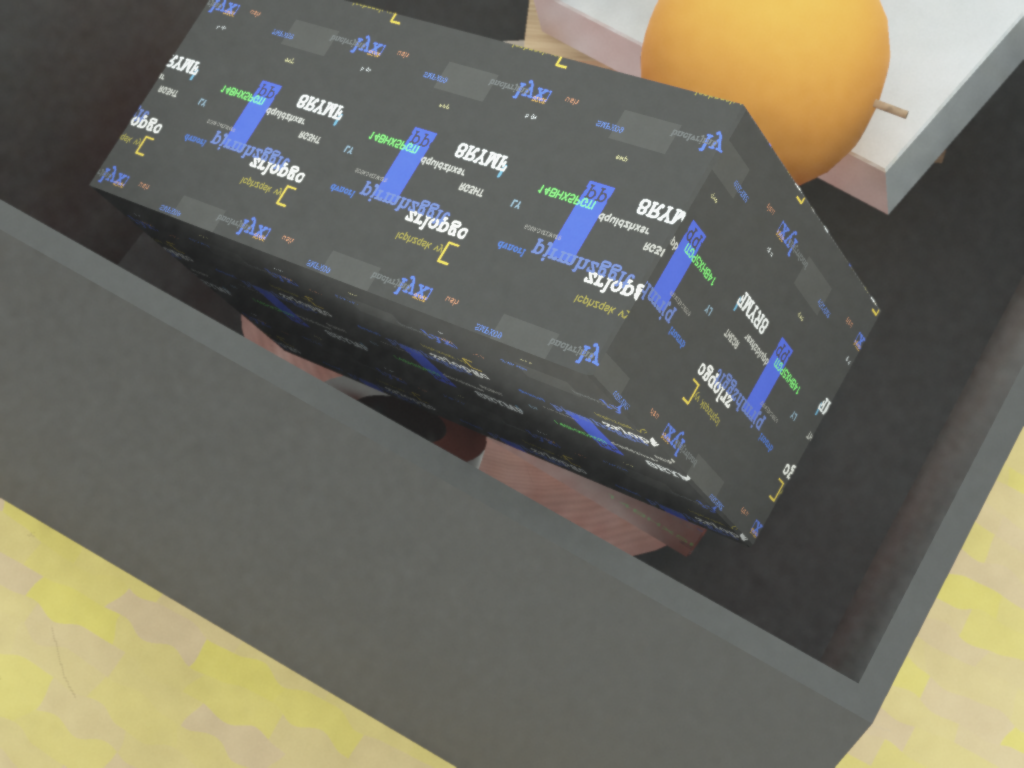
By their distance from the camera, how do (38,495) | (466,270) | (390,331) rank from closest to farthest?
(466,270)
(390,331)
(38,495)

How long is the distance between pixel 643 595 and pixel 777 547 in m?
0.250

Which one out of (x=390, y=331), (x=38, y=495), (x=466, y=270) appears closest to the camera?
(x=466, y=270)

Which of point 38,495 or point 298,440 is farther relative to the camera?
point 38,495

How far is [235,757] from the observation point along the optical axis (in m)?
0.667

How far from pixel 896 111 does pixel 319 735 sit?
274 millimetres

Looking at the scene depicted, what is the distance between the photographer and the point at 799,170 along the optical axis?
595 mm

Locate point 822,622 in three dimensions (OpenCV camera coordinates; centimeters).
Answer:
(10.7, 8.2, 70.1)

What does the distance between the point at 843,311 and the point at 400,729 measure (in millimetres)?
241

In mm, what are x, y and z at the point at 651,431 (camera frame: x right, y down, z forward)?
(31, 11, 458)

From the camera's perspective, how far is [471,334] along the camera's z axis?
457 millimetres

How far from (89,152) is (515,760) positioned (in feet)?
0.785

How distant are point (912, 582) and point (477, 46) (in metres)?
0.165

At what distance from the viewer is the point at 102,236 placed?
0.711 meters

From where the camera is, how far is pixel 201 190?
1.696ft

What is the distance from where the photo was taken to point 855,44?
579mm

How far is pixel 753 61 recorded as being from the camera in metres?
0.573

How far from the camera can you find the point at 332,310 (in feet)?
1.696

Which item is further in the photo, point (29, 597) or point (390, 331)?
point (29, 597)

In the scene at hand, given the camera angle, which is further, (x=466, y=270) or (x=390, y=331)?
(x=390, y=331)

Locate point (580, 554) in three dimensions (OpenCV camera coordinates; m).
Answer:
(0.016, 0.039, 0.472)

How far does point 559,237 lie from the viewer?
1.492 feet

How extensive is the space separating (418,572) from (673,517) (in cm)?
11.1
